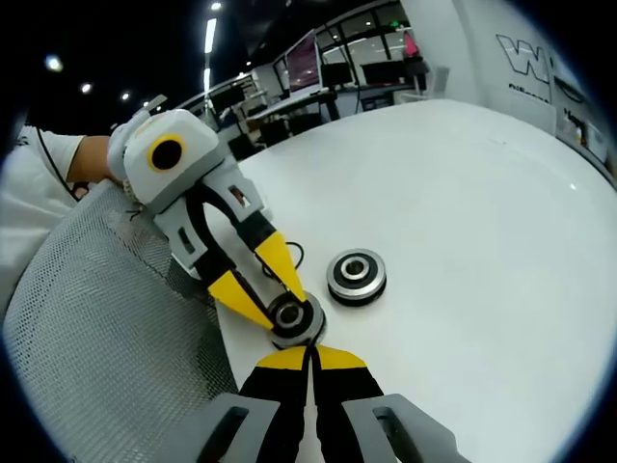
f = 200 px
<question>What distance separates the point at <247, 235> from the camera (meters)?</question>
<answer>0.130</answer>
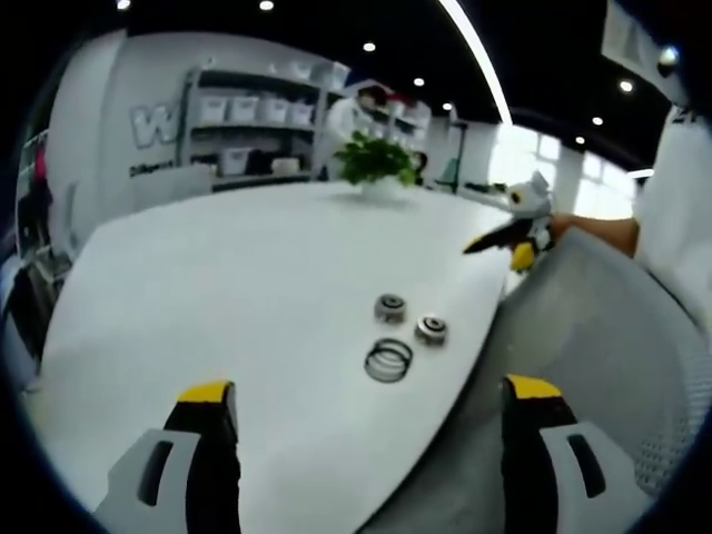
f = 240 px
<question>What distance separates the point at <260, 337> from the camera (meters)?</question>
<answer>0.240</answer>
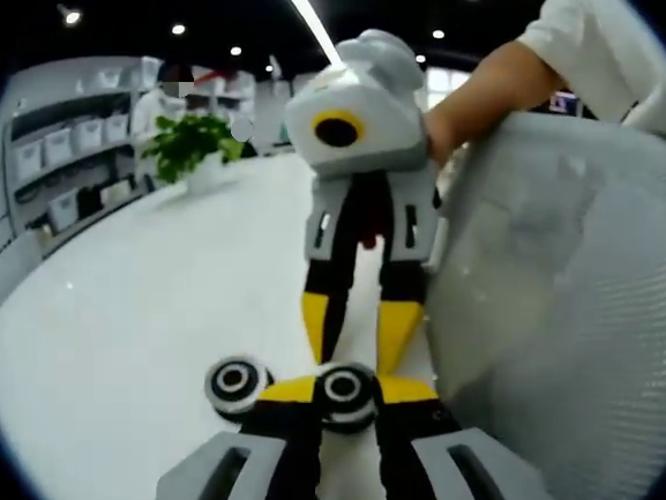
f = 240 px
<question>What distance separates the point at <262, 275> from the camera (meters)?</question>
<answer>0.262</answer>
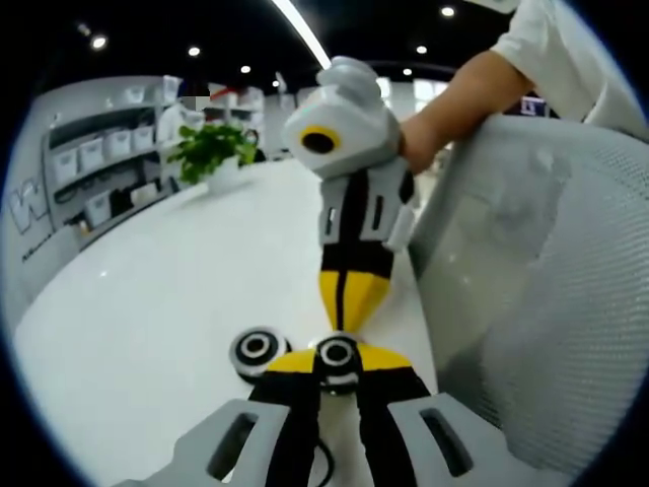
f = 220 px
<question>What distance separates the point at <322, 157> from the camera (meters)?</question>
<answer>0.144</answer>
